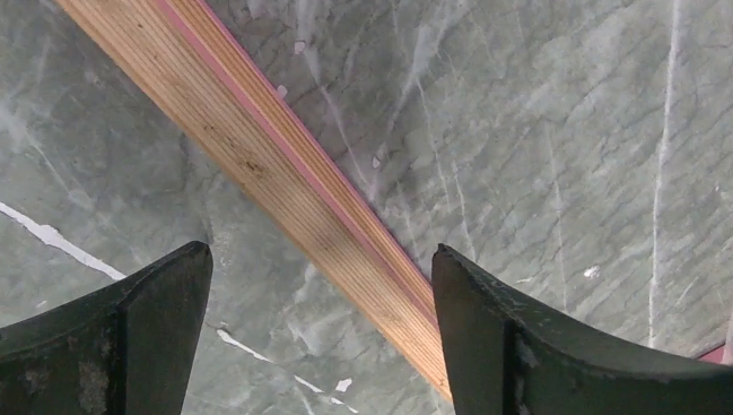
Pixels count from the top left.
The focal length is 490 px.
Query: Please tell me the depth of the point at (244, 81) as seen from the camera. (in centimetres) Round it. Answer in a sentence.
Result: The distance from the camera to the point at (244, 81) is 12 cm.
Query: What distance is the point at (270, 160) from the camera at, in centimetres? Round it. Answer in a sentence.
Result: Measured from the camera, the point at (270, 160) is 14 cm away.
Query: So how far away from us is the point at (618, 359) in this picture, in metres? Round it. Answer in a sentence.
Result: Looking through the camera, the point at (618, 359) is about 0.07 m away.
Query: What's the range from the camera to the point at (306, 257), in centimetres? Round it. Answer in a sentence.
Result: Seen from the camera, the point at (306, 257) lies at a depth of 16 cm.
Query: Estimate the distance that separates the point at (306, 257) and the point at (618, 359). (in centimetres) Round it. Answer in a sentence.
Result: The point at (618, 359) lies at a distance from the point at (306, 257) of about 11 cm.
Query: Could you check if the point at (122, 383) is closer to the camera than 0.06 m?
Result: No.
